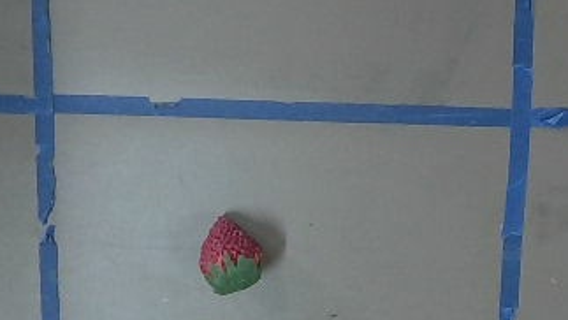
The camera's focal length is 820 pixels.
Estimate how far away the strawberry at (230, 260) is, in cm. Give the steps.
True size ~ 3.2 cm
Endpoints: (207, 238), (252, 282)
Size in pixels = sqrt((252 - 207)**2 + (282 - 238)**2) = 63 px
Distance = focal length * true size / size in pixels = 820 * 3.2 / 63 = 41.7 cm
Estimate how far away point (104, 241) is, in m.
0.427
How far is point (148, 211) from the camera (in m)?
0.425
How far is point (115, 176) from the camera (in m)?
0.422
